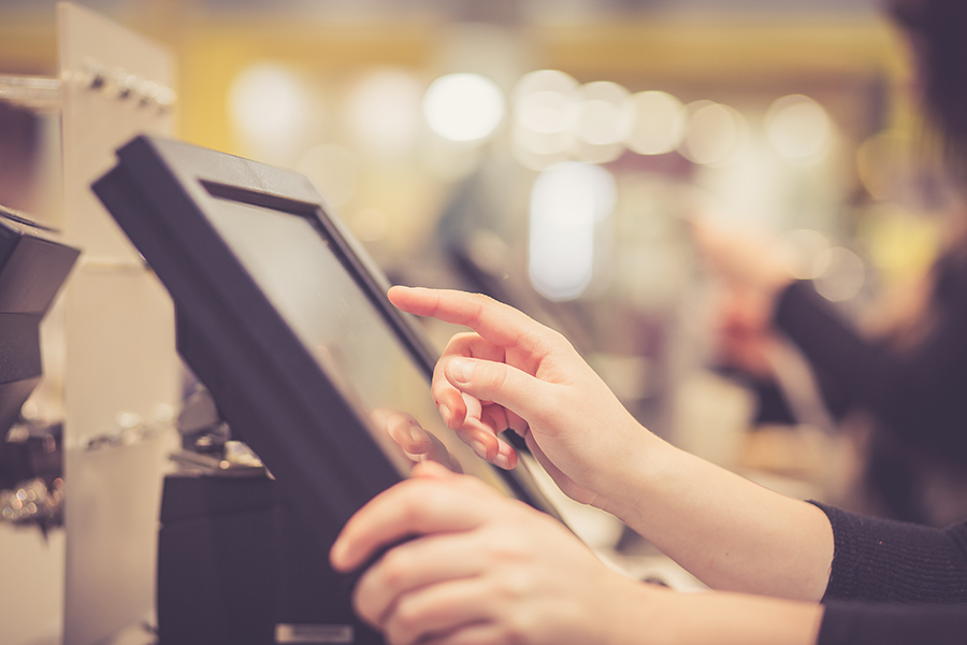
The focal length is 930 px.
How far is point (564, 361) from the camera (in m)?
0.713
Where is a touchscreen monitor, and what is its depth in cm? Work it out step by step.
Pixel: (285, 324)
Opposite edges: (136, 140), (556, 514)
Apparent size = √((556 − 136)² + (514 − 140)²) = 562 px
True size ≈ 33.0 cm
Depth = focal length × true size ÷ apparent size = 930 × 33.0 ÷ 562 = 54.6 cm
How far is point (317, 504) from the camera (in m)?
0.543
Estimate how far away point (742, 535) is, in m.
0.767
